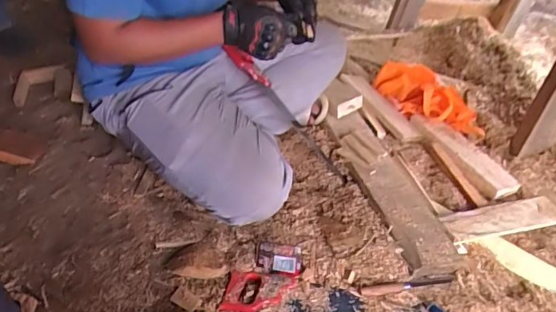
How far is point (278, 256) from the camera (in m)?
0.969
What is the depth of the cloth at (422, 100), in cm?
142.7
